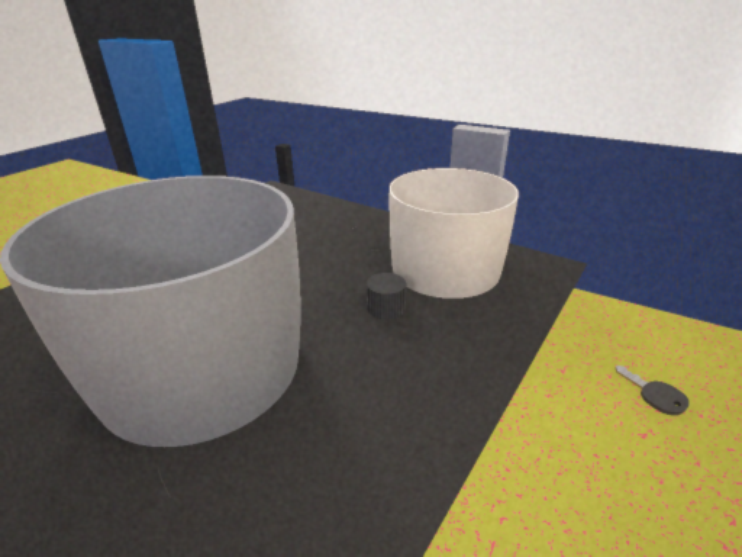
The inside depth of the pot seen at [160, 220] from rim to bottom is 10 cm.
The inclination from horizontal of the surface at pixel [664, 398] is 0°.
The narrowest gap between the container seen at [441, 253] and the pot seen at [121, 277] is 9 cm.
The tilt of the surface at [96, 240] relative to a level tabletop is 89°.
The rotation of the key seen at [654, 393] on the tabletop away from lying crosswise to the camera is 58°.
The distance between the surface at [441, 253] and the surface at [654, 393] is 16 cm.
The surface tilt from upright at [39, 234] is 0°.
